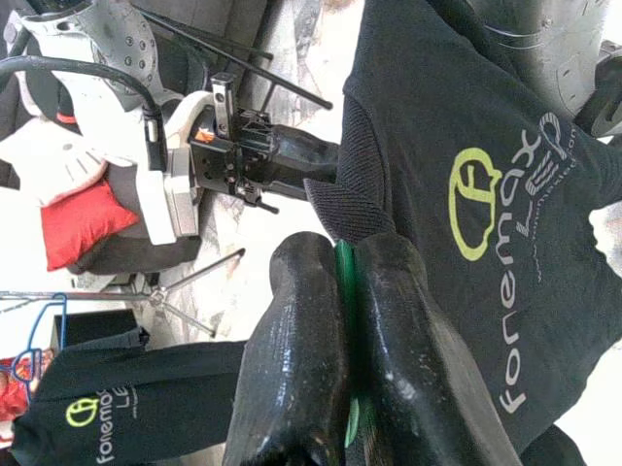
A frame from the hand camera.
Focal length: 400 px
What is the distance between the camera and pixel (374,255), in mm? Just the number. 82
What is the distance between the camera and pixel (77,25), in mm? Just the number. 229
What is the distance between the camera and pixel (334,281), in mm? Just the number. 74
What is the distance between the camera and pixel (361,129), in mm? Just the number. 129
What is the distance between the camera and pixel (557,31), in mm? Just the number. 272
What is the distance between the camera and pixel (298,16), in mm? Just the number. 1257
